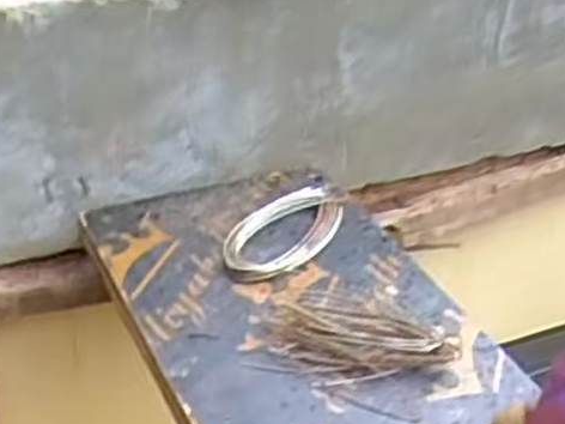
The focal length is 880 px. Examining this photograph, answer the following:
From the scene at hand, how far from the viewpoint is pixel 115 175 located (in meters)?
1.011

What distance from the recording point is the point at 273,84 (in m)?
1.042

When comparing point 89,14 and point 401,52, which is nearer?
point 89,14

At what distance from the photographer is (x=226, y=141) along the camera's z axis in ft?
3.438

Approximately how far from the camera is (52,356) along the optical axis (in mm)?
1007

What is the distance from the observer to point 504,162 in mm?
1261

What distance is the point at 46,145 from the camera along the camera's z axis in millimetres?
963

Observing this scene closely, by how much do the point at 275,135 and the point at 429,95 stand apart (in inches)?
8.34

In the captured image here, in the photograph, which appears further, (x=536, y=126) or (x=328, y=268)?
(x=536, y=126)

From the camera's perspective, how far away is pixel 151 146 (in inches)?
40.18

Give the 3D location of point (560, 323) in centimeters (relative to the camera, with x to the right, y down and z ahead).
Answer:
(49.9, 20.1, 156.6)

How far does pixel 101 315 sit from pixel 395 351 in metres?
0.417

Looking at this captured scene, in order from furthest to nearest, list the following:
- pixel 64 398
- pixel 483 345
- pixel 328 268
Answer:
pixel 64 398 → pixel 328 268 → pixel 483 345

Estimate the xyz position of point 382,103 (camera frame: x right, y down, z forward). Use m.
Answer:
(0.124, -0.135, 1.093)

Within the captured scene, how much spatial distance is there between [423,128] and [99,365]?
509 mm

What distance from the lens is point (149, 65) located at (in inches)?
38.17

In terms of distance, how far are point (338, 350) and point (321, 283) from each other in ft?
0.345

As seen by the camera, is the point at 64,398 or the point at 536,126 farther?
the point at 536,126

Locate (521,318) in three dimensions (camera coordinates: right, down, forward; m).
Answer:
(0.410, 0.182, 1.500)

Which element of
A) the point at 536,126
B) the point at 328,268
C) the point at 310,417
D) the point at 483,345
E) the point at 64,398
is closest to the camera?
the point at 310,417

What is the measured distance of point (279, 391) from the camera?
2.504 feet

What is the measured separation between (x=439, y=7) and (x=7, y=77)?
1.688 feet

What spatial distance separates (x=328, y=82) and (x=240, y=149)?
136 millimetres
